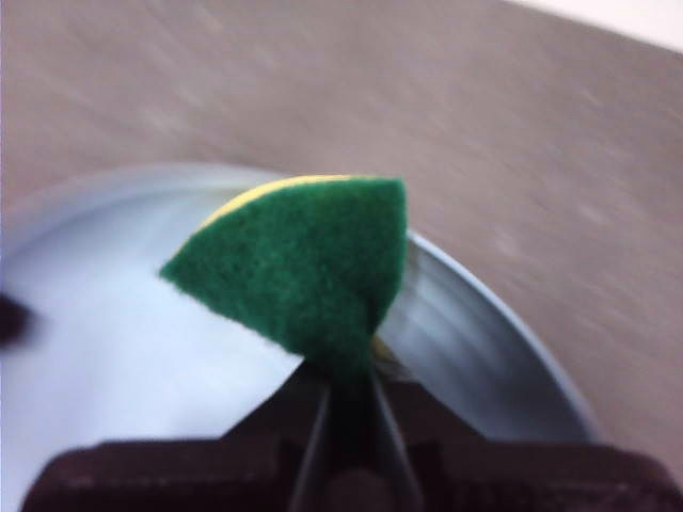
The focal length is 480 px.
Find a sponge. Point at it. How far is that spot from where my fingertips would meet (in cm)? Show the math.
Where the fingertips would meet: at (349, 347), depth: about 13.4 cm
Sponge: at (297, 260), depth: about 10.5 cm
Ahead = object depth - fingertip depth = 10.5 - 13.4 = -2.9 cm
Right of the fingertips: about -1.1 cm
Down from the fingertips: about -2.5 cm
Distance = sqrt(ahead^2 + right^2 + down^2) = sqrt((-2.9)^2 + (-1.1)^2 + (-2.5)^2) = 4.0 cm
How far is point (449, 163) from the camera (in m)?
0.43
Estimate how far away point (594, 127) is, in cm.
46.7
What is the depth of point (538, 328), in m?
0.35
